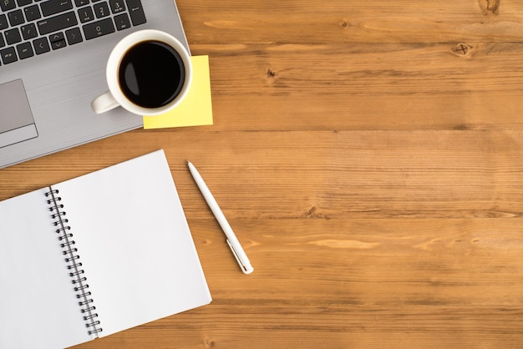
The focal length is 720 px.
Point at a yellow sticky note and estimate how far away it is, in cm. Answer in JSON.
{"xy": [190, 103], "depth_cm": 78.1}
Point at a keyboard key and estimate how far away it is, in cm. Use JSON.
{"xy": [57, 22], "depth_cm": 75.0}
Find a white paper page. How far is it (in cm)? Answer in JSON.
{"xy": [134, 242], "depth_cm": 78.8}
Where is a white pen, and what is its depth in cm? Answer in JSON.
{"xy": [222, 222], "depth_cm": 78.5}
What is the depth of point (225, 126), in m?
0.789
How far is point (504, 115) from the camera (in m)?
0.789
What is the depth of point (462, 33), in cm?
78.7
